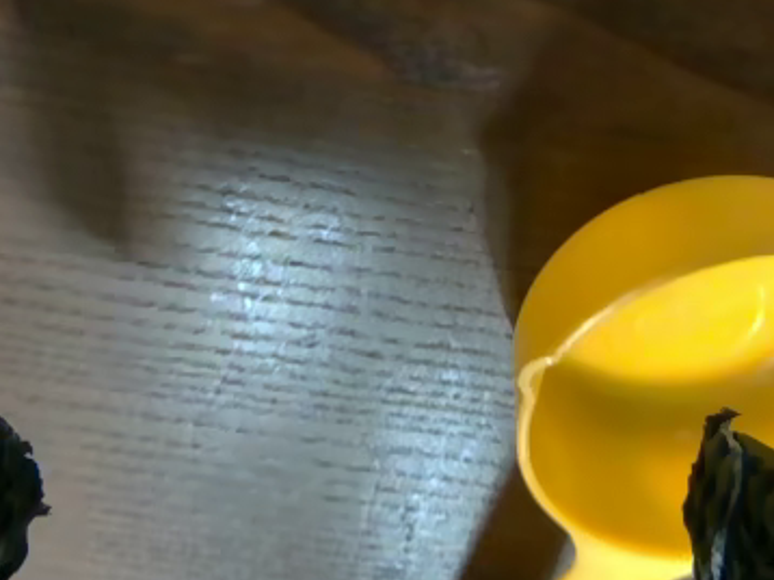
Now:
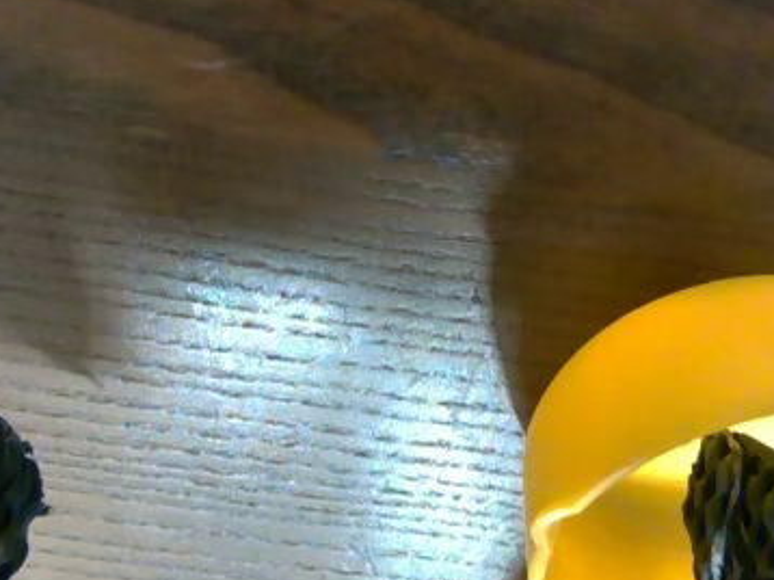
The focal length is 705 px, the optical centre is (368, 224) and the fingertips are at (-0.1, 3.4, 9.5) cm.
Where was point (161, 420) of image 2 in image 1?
[196, 323]
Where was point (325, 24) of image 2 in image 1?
out of view
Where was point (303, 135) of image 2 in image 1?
[325, 62]
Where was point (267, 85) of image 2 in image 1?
[295, 18]
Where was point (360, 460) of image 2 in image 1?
[370, 361]
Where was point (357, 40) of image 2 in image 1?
out of view
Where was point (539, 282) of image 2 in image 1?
[527, 195]
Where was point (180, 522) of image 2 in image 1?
[210, 420]
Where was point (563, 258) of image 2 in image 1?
[548, 174]
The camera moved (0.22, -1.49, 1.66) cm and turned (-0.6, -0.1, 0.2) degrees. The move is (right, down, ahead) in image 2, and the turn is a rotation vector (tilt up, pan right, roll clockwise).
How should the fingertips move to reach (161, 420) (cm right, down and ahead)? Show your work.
Same point in image 1: (196, 323)
Lens distortion: small
With the camera's turn undone = (196, 323) rotated by (0.6, 0.1, -0.2) degrees = (198, 316)
Disparity in y = 316 - 420 = -104 px
Pixels from centre = 316 - 224 = 92 px
Depth = (focal length * move down - pixels from centre * move ahead) / disparity = (705 * (-1.49) - 92 * 1.66) / (-104) = (-1050.45 - 152.72) / (-104) = -1203.17 / (-104) = 11.6 cm
Right of the camera = (x - centre x) * depth / focal length = (161 - 368) * 11.6 / 705 = -3.4 cm
Down from the camera = (y - centre y) * depth / focal length = (420 - 224) * 11.6 / 705 = 3.2 cm
Offset = (right, down, depth) - fingertips = (-3.4, 3.2, 11.6) - (-0.1, 3.4, 9.5) = (-3.3, -0.2, 2.1) cm
Would closing now pinch that exact spot? no
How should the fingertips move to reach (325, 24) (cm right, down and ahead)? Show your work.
Same point in image 1: out of view, so can't triangulate
Depth: about 9.1 cm
Right of the camera = (x - centre x) * depth / focal length = (325 - 368) * 9.1 / 705 = -0.6 cm
Down from the camera = (y - centre y) * depth / focal length = (24 - 224) * 9.1 / 705 = -2.6 cm
Offset = (right, down, depth) - fingertips = (-0.6, -2.6, 9.1) - (-0.1, 3.4, 9.5) = (-0.5, -6.0, -0.4) cm
Would closing now pinch that exact spot? no
